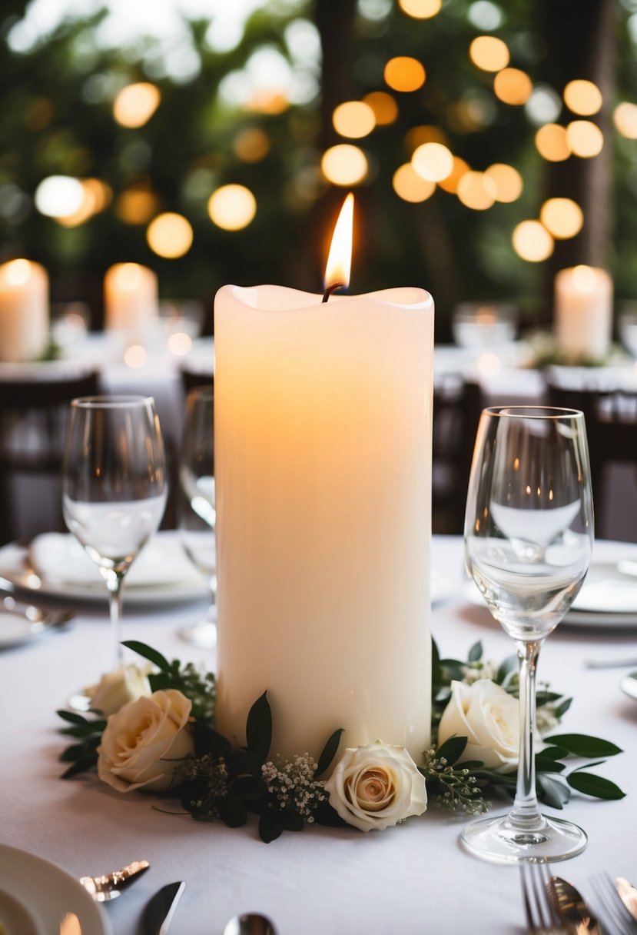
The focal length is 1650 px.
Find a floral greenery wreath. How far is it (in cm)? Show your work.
Pixel: (296, 782)
Endpoints: (72, 744), (614, 753)
Size in pixels = √((614 - 72)² + (753 - 744)²) = 542 px
Physical size ≈ 26.5 cm
Depth = focal length × physical size / size in pixels = 1650 × 26.5 / 542 = 80.7 cm
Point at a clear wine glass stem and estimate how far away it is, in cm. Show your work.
Pixel: (525, 741)
Endpoints: (525, 830), (529, 640)
Size in pixels = √((529 - 525)² + (830 - 640)²) = 190 px
Physical size ≈ 8.8 cm
Depth = focal length × physical size / size in pixels = 1650 × 8.8 / 190 = 76.4 cm
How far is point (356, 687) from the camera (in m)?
0.795
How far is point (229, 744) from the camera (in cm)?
80.5
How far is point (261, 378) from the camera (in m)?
0.791
